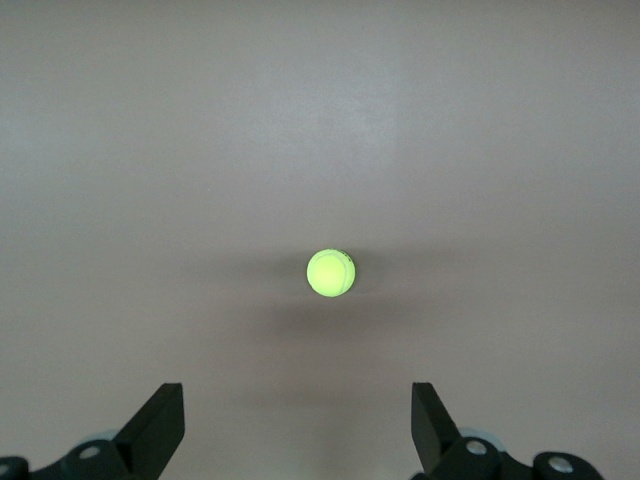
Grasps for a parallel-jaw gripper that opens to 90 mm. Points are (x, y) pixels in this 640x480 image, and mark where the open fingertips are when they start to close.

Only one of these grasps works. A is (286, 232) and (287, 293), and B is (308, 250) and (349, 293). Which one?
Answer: B

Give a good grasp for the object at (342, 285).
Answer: [[300, 266], [362, 273]]

